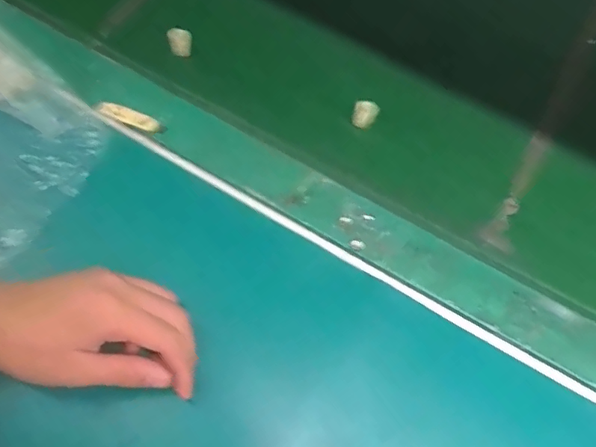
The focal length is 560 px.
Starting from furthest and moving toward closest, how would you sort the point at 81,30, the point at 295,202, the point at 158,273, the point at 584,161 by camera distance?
the point at 584,161 > the point at 81,30 > the point at 295,202 > the point at 158,273

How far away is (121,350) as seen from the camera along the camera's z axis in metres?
0.358

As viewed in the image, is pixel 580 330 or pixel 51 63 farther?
pixel 51 63

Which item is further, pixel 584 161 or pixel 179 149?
pixel 584 161

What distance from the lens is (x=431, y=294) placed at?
1.476 feet

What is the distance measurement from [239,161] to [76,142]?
5.33 inches

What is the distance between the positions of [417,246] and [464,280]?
4.6cm

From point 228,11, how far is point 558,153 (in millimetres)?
431

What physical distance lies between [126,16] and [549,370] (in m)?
0.545

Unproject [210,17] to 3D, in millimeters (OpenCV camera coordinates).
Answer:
(-105, -245, 660)

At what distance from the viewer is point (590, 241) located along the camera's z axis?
0.725 meters

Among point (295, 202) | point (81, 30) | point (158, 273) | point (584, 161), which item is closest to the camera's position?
point (158, 273)

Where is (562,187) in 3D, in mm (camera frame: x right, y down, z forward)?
(325, -44, 701)

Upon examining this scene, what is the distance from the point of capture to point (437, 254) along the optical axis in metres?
0.461

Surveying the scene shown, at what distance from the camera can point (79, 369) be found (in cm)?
35.5

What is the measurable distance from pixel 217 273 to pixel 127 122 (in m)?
0.154

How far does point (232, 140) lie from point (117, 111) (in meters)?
0.101

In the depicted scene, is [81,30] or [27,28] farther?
[81,30]

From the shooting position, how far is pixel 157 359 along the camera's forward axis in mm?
370

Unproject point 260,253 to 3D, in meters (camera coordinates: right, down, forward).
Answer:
(-0.030, 0.024, 0.439)

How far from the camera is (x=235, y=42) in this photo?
710 mm

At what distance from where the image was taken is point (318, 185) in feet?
1.519

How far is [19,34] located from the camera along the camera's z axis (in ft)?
1.470
